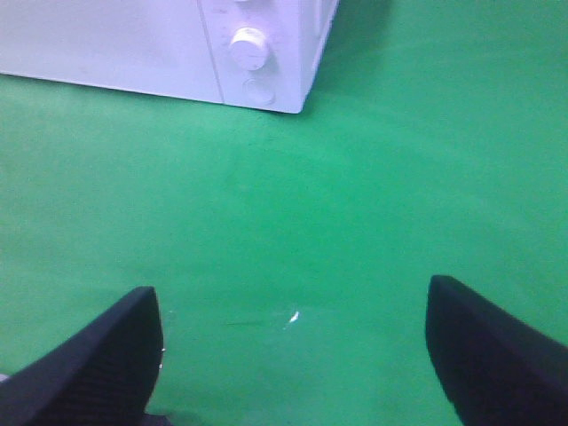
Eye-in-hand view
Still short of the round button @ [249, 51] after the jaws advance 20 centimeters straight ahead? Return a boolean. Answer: True
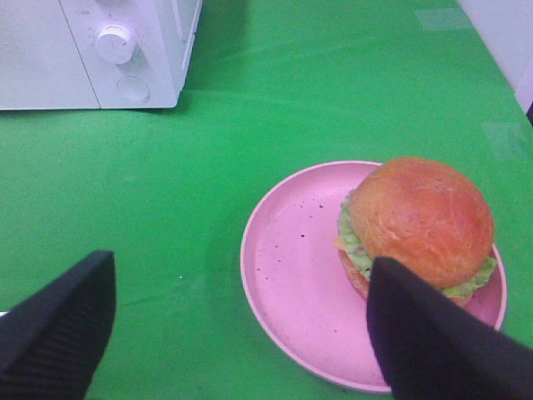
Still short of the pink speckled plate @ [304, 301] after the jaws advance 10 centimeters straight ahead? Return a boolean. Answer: True
